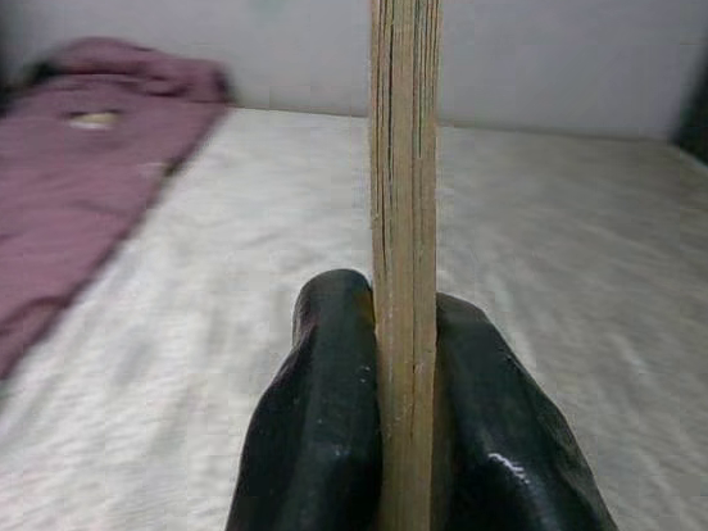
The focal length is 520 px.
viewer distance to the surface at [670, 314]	77.8 cm
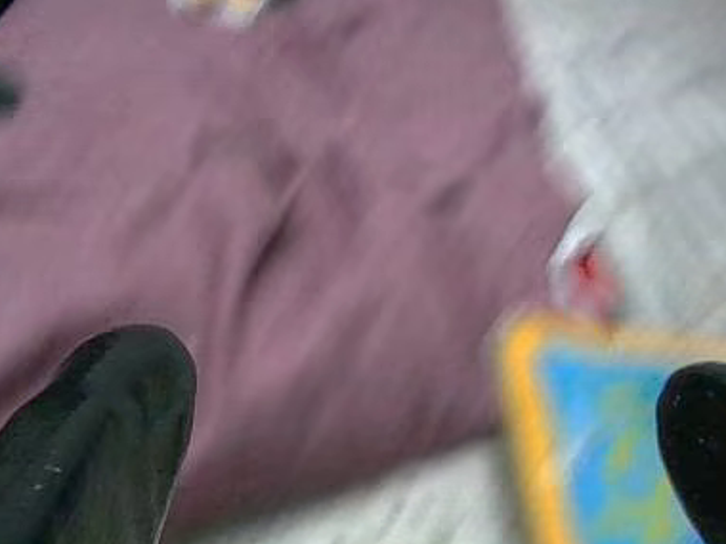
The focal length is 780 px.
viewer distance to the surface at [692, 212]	54.2 cm
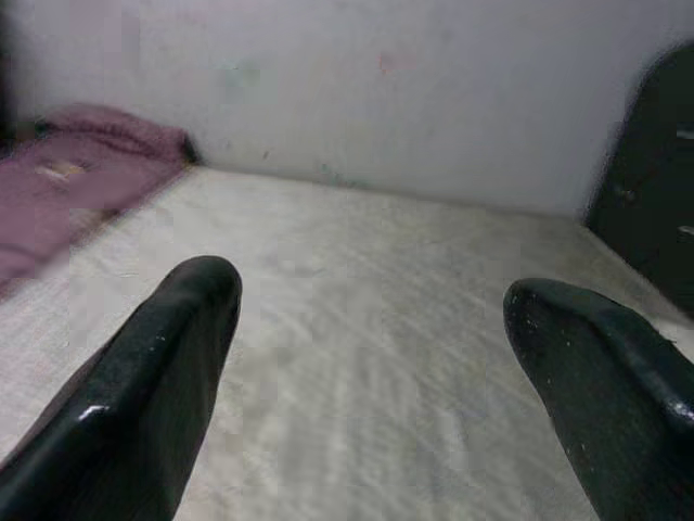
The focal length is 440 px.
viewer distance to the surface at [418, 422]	60.1 cm
